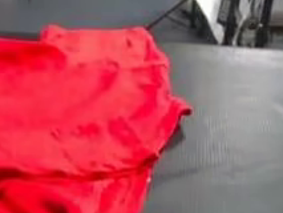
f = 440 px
- How far into the scene is the surface at <181, 27>, counting from the camera?
Options: 3465 mm | 2039 mm
- 3465 mm
- Which is nearer to the camera, would you say: the surface at <184, 178> or the surface at <91, 90>?
Options: the surface at <184, 178> | the surface at <91, 90>
- the surface at <184, 178>
- is the surface at <31, 147> more distant from the lens than the surface at <104, 122>
Options: No | Yes
- No
